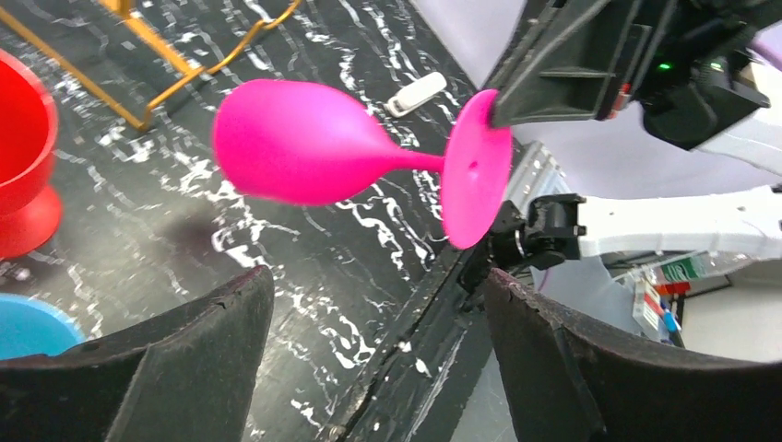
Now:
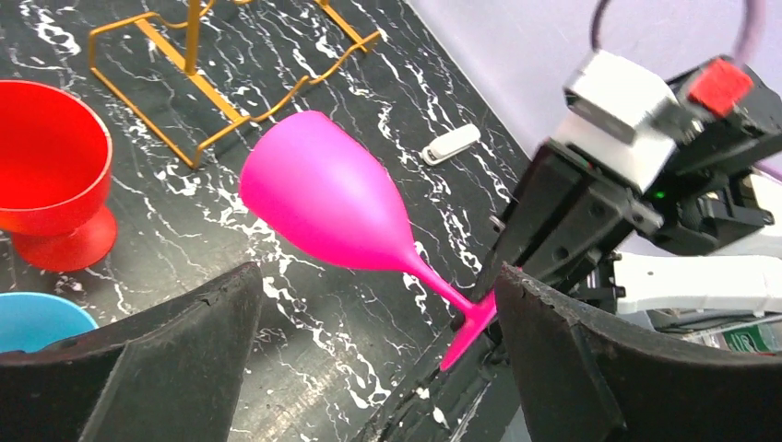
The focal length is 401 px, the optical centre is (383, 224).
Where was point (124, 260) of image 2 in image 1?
[75, 240]
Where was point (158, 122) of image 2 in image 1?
[92, 77]
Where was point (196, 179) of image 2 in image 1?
[148, 142]
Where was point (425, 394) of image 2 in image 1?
[407, 347]
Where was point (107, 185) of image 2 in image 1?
[51, 161]
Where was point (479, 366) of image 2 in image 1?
[454, 315]
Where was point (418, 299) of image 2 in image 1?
[394, 256]
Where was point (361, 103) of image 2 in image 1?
[320, 51]
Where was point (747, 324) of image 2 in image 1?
[682, 256]
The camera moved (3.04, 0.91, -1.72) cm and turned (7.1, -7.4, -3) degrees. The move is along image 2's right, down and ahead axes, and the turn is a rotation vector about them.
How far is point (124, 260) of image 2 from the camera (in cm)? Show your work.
Match in image 1: (75, 240)
Lens distortion: small
Corrected for the turn = (75, 240) rotated by (-7.1, 7.4, 3) degrees = (146, 273)
Parallax in x = 146 - 124 = 22 px
Pixels from centre = 146 - 383 = -237 px
Depth = (focal length × move right - pixels from centre × move ahead) / parallax = (401 × 3.04 - (-237) × (-1.72)) / 22 = (1219.04 - 407.64) / 22 = 811.4 / 22 = 36.9 cm
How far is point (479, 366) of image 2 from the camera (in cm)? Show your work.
Match in image 1: (454, 315)
Lens distortion: small
Corrected for the turn = (454, 315) rotated by (-7.1, 7.4, 3) degrees = (506, 378)
Parallax in x = 506 - 479 = 27 px
Pixels from centre = 506 - 383 = 123 px
Depth = (focal length × move right - pixels from centre × move ahead) / parallax = (401 × 3.04 - 123 × (-1.72)) / 27 = (1219.04 - (-211.56)) / 27 = 1430.6 / 27 = 53.0 cm
